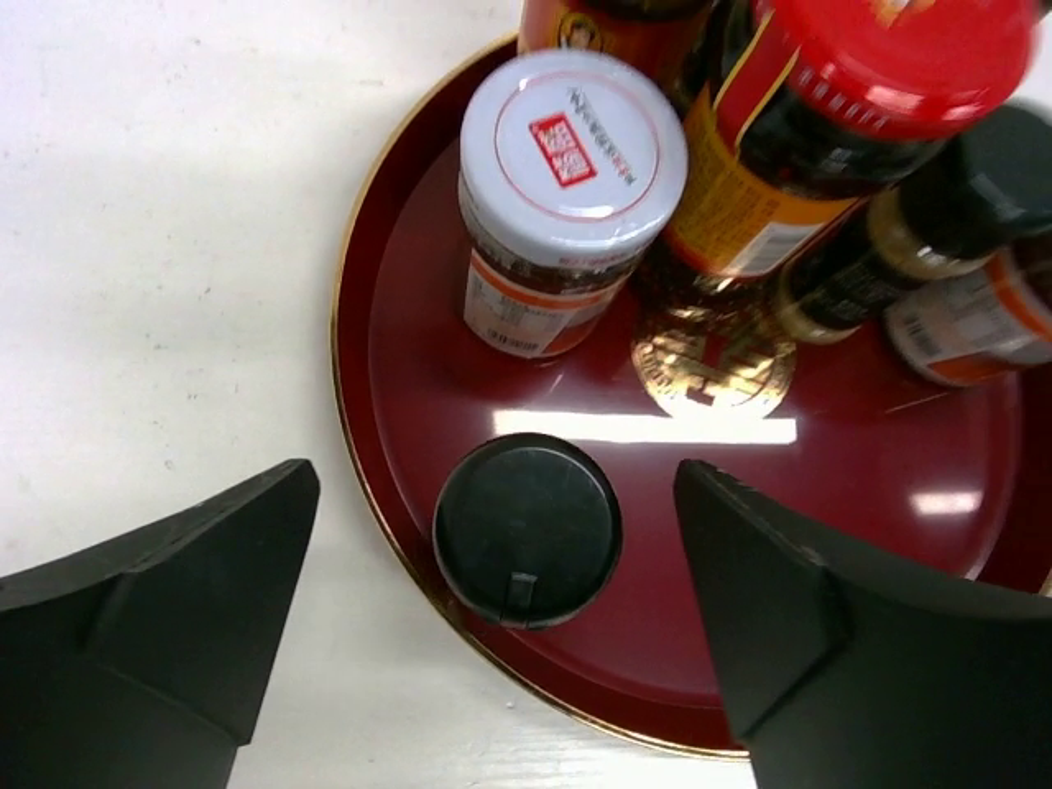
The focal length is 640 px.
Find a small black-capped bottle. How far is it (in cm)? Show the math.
Pixel: (526, 531)
Edges: (458, 598), (594, 462)
Apparent span = √((594 − 458)² + (598 − 462)²) = 192 px
Real span ≈ 4.1 cm
Depth = focal length × real span / apparent span = 640 × 4.1 / 192 = 13.7 cm
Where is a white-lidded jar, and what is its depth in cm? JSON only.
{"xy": [571, 158], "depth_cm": 16.8}
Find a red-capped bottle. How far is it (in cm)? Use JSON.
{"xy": [896, 58], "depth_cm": 13.8}
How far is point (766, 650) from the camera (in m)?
0.097
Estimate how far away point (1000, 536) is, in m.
0.258
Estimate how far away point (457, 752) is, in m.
0.223
